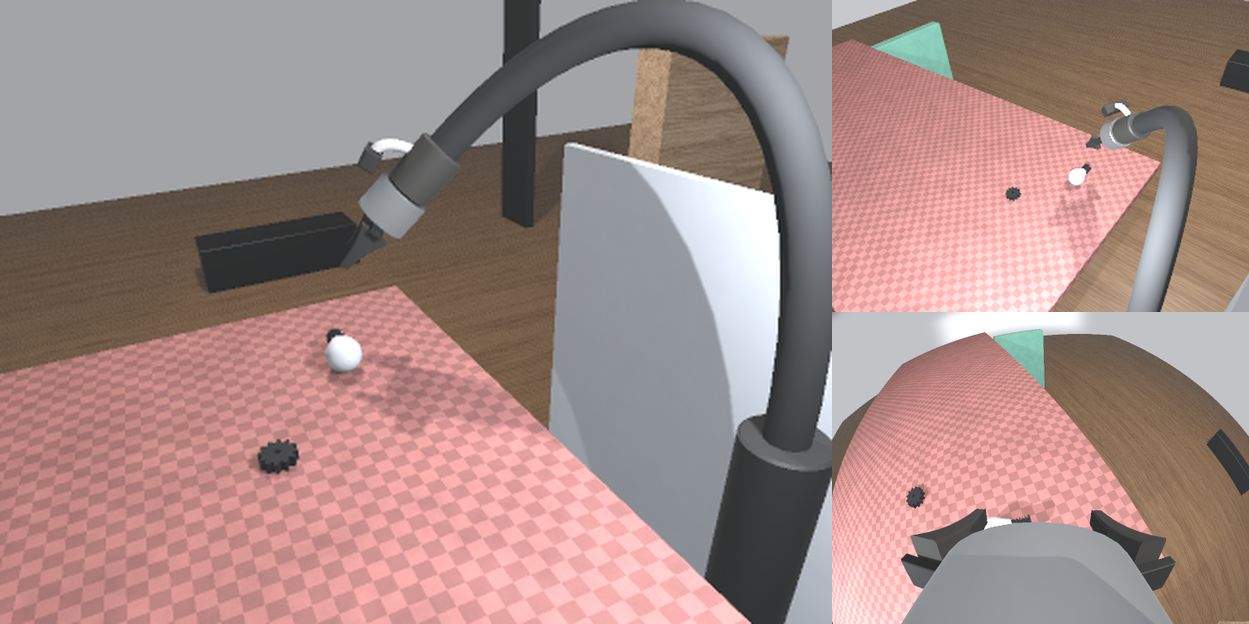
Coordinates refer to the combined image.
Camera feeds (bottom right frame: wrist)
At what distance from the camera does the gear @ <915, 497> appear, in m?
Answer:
about 0.261 m
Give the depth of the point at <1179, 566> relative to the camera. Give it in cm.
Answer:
about 74.9 cm
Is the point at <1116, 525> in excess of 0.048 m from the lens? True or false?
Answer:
true
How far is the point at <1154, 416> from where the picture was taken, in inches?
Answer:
about 62.0 in
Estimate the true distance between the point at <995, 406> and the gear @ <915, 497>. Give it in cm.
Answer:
about 29.4 cm
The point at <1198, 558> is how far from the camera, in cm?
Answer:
about 73.7 cm
